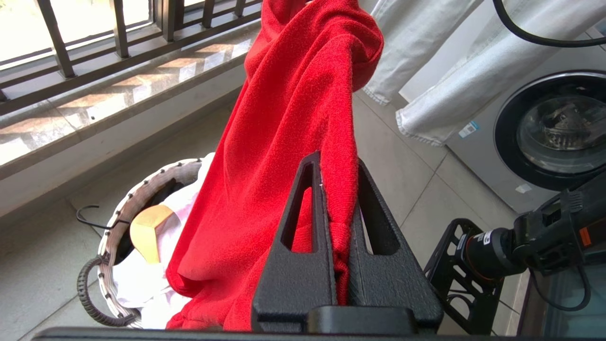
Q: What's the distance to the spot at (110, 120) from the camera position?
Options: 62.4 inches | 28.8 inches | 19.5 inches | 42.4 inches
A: 28.8 inches
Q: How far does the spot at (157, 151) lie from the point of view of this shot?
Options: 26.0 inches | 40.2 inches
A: 40.2 inches
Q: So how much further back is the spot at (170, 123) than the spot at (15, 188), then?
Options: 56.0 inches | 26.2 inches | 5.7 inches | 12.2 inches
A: 12.2 inches
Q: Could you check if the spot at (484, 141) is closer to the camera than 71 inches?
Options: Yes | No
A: Yes
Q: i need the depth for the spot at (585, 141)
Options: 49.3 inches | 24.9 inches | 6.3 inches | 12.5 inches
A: 49.3 inches
